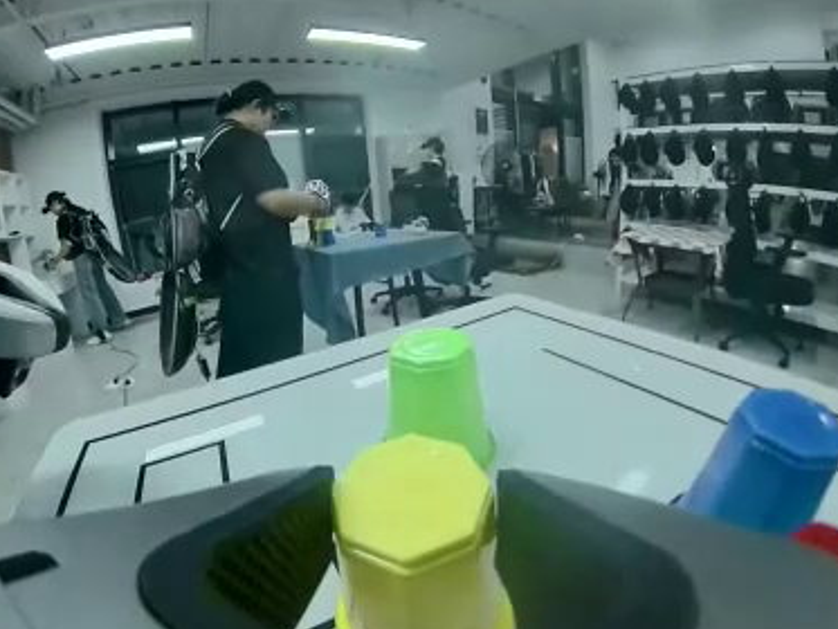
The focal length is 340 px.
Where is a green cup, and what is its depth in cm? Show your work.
Pixel: (443, 389)
Endpoints: (389, 399), (481, 399)
Size in pixels = 481 - 389 = 92 px
Physical size ≈ 5.0 cm
Distance from the camera = focal length · physical size / size in pixels = 340 · 5.0 / 92 = 18.5 cm
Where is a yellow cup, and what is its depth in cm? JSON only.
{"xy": [416, 562], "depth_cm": 7.3}
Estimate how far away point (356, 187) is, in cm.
491.6
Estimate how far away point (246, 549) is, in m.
0.064
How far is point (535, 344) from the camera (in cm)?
34.1
